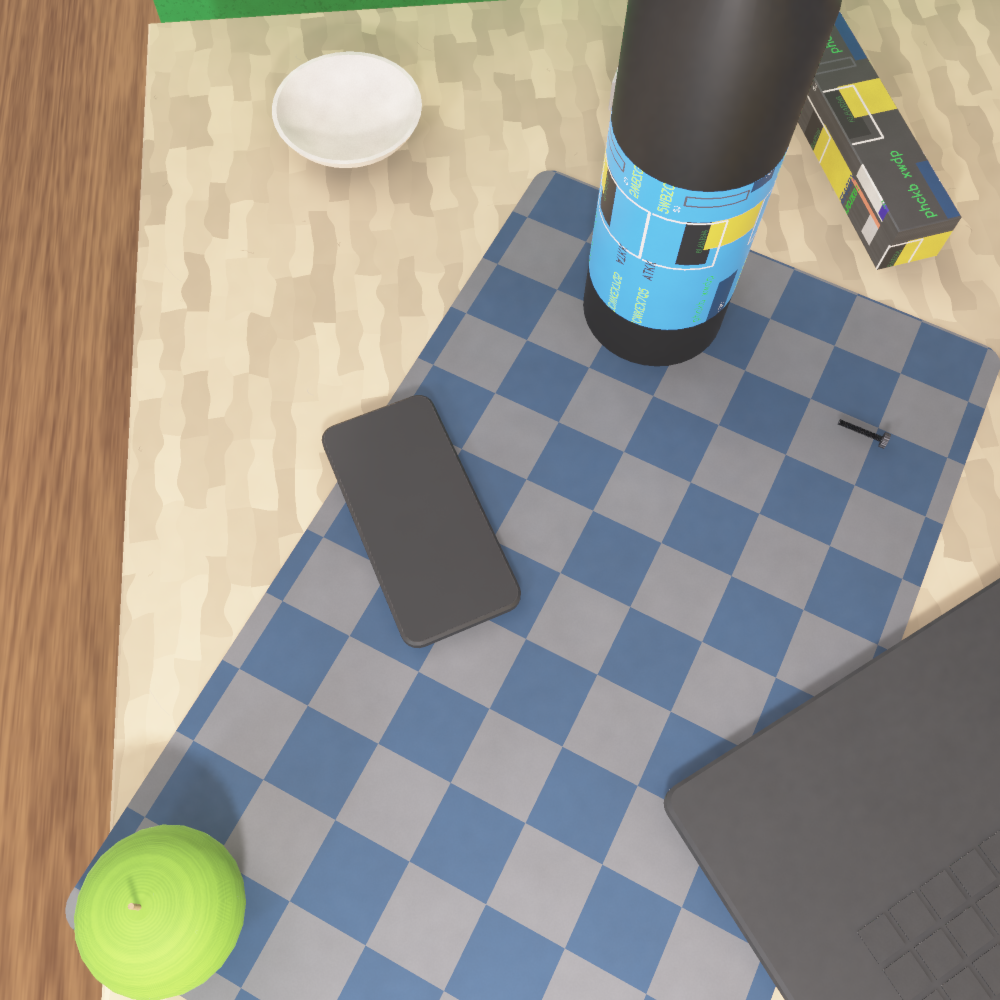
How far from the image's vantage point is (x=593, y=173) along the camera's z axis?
2.218ft

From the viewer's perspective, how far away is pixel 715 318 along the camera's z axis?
587 millimetres

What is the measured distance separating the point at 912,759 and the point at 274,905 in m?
0.325

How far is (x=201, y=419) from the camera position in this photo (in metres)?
0.596

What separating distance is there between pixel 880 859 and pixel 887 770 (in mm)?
43

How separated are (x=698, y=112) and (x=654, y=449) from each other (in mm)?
211

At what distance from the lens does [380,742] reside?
1.701 feet

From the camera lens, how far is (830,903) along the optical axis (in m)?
0.478

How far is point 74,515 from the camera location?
4.592ft

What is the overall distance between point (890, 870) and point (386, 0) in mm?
729

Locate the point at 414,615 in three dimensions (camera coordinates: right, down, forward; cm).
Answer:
(-4.6, 6.2, 53.8)

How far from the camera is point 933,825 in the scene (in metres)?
0.493

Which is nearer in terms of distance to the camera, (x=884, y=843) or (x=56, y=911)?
(x=884, y=843)

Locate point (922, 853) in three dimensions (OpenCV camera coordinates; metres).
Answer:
(0.206, 0.172, 0.488)

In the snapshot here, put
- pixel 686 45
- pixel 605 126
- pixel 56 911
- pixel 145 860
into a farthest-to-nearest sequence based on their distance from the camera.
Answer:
pixel 56 911 > pixel 605 126 > pixel 145 860 > pixel 686 45

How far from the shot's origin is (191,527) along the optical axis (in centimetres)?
56.7

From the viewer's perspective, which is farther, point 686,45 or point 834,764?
point 834,764
